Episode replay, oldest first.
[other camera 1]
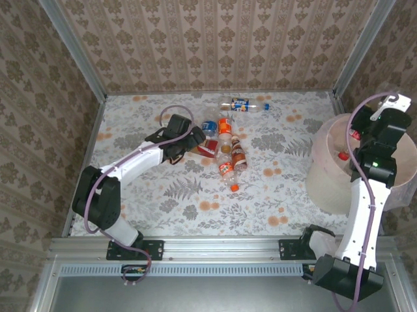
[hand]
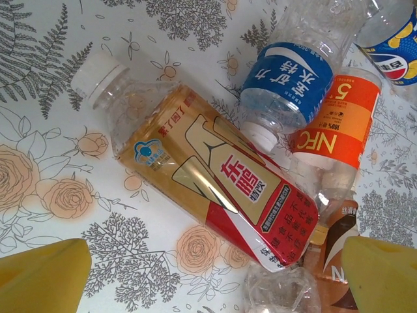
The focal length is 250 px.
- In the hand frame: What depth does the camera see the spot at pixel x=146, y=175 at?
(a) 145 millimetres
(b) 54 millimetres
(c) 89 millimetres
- a
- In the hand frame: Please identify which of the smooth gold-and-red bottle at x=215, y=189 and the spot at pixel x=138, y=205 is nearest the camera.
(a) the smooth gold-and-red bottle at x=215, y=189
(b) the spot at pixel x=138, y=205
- a
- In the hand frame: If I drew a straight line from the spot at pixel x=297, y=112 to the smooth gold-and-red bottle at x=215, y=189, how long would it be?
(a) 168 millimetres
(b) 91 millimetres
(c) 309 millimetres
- b
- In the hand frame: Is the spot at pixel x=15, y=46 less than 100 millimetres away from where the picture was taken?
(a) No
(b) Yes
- a
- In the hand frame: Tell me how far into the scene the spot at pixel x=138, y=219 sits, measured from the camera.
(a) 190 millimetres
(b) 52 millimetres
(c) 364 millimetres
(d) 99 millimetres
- a
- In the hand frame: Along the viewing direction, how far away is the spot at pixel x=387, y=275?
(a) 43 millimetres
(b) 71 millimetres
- b
